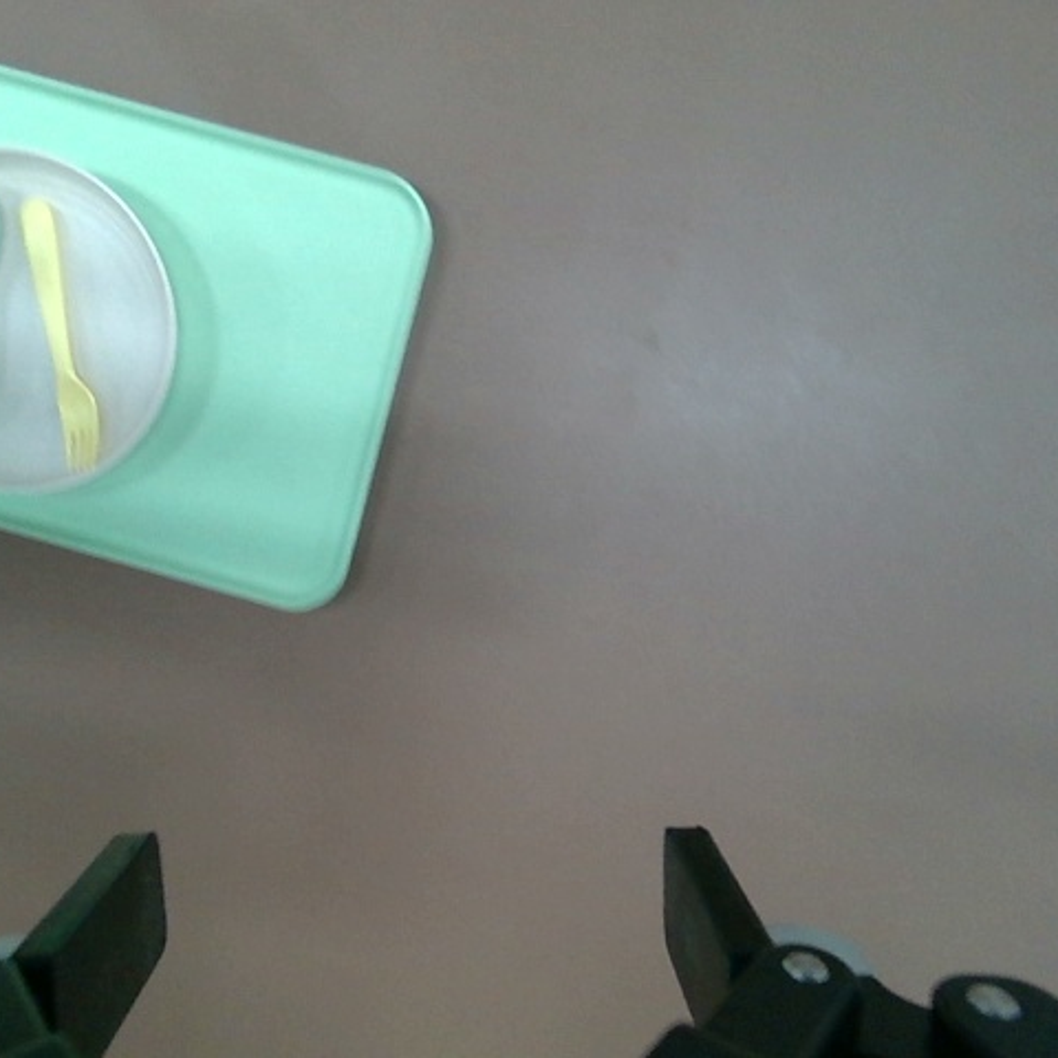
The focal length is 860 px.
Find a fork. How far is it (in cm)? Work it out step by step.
Position in the image: (80, 424)
Opposite edges: (36, 199), (88, 468)
Apparent size = √((88 − 36)² + (468 − 199)²) = 274 px
Actual size ≈ 16.1 cm
Distance from the camera = focal length × actual size ÷ apparent size = 860 × 16.1 ÷ 274 = 50.5 cm
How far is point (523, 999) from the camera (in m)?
0.578
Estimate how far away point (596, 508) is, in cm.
52.4
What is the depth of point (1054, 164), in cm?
47.9
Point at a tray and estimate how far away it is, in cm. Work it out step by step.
Position in the image: (292, 247)
Opposite edges: (15, 532), (133, 103)
Apparent size = √((133 − 15)² + (532 − 103)²) = 445 px
Actual size ≈ 27.1 cm
Distance from the camera = focal length × actual size ÷ apparent size = 860 × 27.1 ÷ 445 = 52.4 cm
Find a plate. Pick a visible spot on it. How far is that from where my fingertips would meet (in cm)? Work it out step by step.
Where the fingertips would meet: pixel (414, 843), depth ≈ 16.4 cm
Plate: pixel (120, 292), depth ≈ 51.1 cm
Forward = object depth − fingertip depth = 51.1 − 16.4 = 34.7 cm
Right of the fingertips ≈ -20.0 cm
Down from the fingertips ≈ -20.5 cm
Distance = √(forward² + right² + down²) = √(34.7² + (-20.0)² + (-20.5)²) = 45.0 cm
